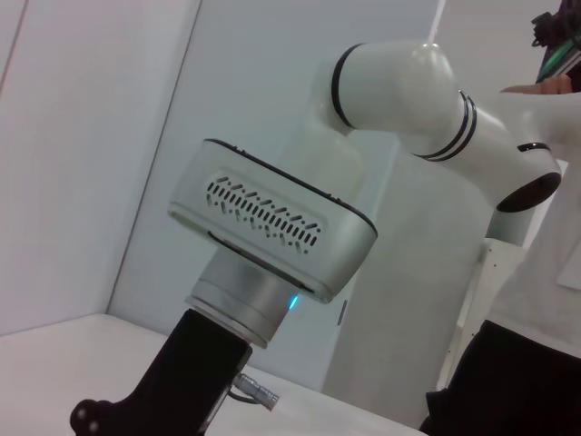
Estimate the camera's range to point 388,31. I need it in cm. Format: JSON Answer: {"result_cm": 92.0}
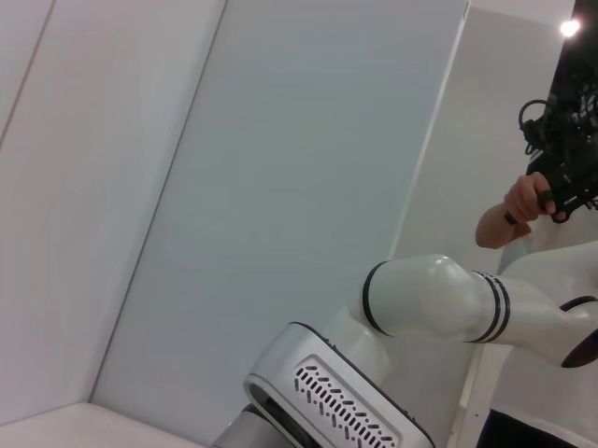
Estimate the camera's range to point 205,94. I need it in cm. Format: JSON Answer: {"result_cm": 98.3}
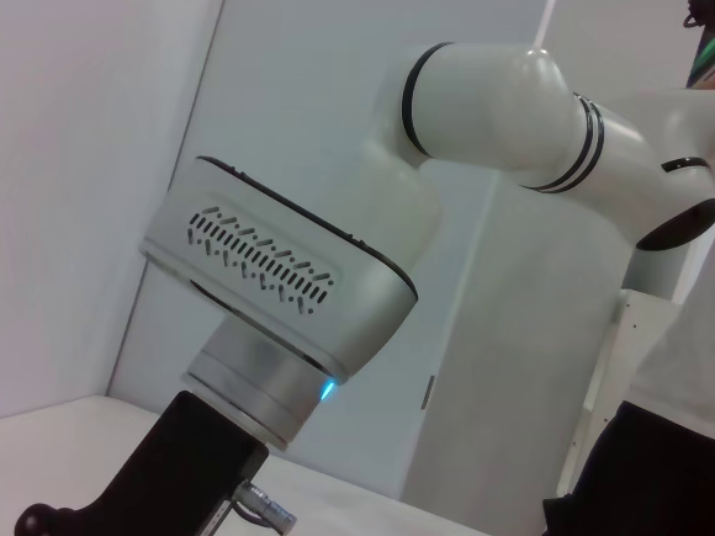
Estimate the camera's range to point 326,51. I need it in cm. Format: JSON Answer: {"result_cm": 95.1}
